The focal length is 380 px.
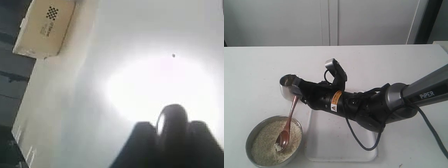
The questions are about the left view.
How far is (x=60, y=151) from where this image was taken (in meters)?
0.884

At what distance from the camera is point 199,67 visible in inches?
15.33

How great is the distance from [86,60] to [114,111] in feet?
1.187

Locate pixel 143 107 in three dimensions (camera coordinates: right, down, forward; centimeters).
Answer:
(4.0, 3.0, 50.0)

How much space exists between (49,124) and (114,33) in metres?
0.452

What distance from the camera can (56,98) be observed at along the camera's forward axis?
117.1 centimetres

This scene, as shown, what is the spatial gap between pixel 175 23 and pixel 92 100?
320mm

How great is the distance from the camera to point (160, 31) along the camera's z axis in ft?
1.734

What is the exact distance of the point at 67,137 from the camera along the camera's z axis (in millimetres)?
854

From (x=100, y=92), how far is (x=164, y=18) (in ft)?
0.797

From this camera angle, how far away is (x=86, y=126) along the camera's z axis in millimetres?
737

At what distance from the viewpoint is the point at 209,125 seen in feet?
1.109

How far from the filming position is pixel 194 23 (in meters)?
0.431

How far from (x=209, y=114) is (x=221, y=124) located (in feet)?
0.078

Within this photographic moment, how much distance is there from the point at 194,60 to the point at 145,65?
143 mm

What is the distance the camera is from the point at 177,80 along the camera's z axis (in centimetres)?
42.8

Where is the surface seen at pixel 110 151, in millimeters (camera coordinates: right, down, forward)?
(-1, 97, 566)

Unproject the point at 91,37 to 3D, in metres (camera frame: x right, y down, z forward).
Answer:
(-0.053, -0.119, 0.982)
